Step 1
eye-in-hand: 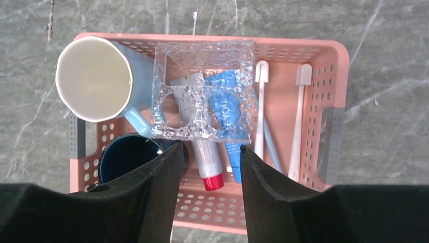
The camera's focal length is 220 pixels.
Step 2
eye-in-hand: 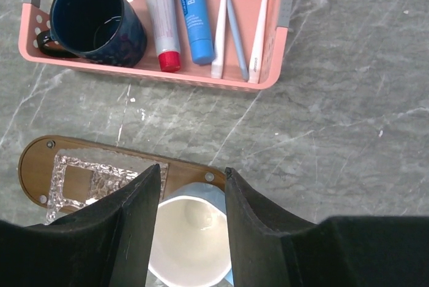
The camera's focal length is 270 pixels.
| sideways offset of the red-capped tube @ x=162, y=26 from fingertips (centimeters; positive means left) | +4.5 |
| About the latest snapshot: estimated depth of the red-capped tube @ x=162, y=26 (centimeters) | 33.7 |
